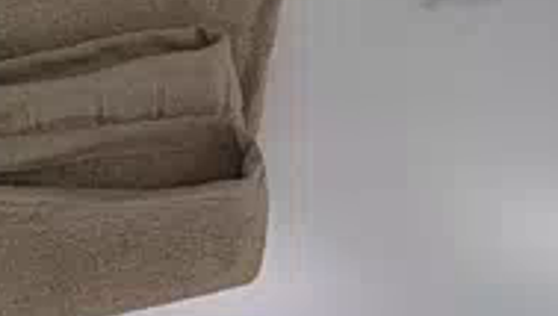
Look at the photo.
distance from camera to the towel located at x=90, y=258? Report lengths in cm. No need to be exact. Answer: 29 cm
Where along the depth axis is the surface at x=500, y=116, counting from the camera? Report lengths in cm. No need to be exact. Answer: 49 cm
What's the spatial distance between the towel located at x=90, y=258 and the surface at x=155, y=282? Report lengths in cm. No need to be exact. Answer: 4 cm
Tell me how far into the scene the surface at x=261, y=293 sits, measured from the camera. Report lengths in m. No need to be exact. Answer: 0.43 m
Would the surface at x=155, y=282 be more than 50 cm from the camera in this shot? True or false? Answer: False
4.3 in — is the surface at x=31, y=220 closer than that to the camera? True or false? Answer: False
